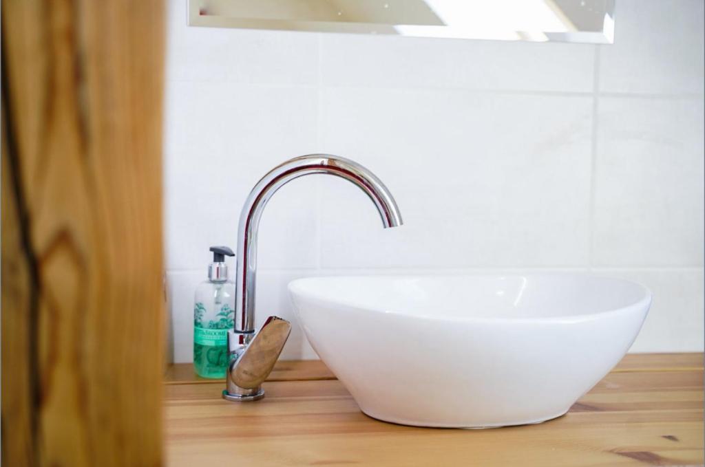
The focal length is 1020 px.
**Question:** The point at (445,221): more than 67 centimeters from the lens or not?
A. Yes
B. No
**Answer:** A

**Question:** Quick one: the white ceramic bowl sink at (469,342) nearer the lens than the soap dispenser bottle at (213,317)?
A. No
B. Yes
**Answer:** B

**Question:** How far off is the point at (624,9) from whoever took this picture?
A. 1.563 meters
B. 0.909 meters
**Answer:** A

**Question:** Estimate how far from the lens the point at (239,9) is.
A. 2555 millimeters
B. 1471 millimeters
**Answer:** B

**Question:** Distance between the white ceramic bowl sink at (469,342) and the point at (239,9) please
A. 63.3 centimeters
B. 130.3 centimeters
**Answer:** A

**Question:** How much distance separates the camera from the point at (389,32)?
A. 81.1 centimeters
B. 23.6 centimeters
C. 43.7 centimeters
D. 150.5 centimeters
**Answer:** D

